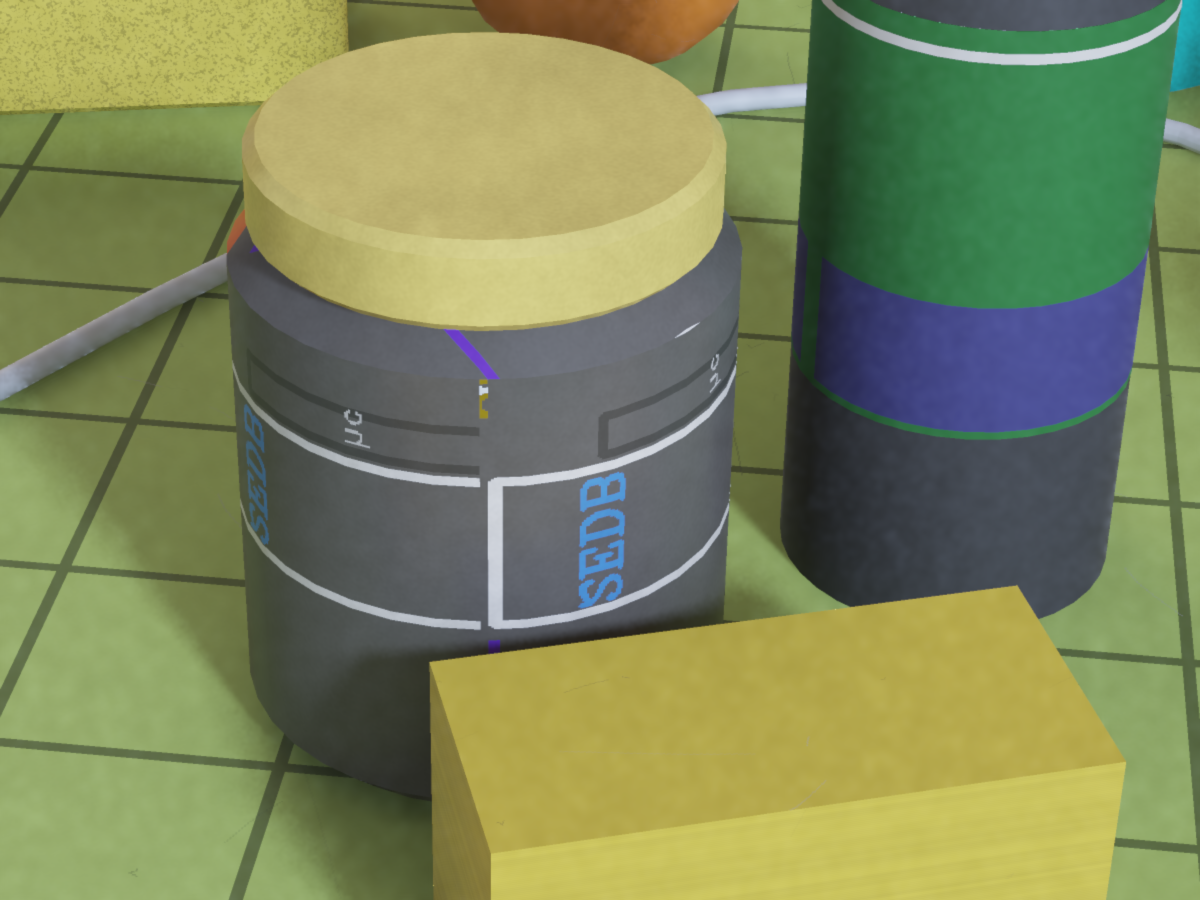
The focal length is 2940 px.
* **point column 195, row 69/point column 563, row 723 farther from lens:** point column 195, row 69
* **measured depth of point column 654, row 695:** 43 centimeters
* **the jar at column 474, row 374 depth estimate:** 42 centimeters
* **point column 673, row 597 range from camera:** 46 centimeters
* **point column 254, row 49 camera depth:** 68 centimeters
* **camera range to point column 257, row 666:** 48 centimeters
